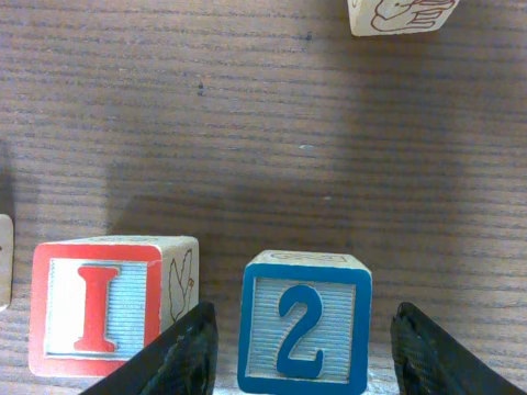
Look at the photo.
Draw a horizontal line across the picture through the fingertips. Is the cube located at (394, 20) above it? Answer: Yes.
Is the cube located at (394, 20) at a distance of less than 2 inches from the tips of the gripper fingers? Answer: No.
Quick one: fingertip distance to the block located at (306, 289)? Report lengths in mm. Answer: Roughly 18 millimeters.
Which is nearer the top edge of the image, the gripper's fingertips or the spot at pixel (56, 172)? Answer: The spot at pixel (56, 172).
